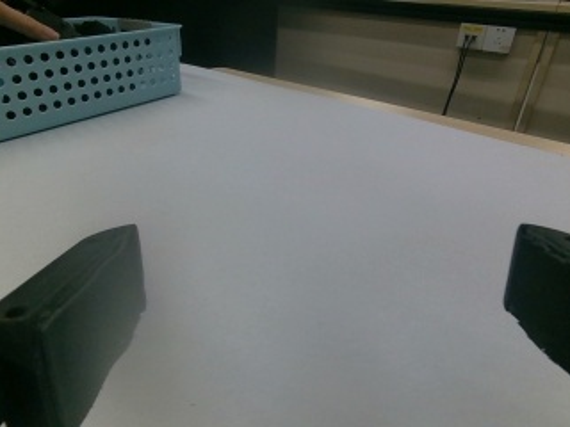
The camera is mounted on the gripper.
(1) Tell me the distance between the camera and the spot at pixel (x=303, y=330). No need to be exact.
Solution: 8 inches
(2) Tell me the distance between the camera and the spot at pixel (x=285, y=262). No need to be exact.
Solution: 9 inches
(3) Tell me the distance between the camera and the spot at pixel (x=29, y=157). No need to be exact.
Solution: 14 inches
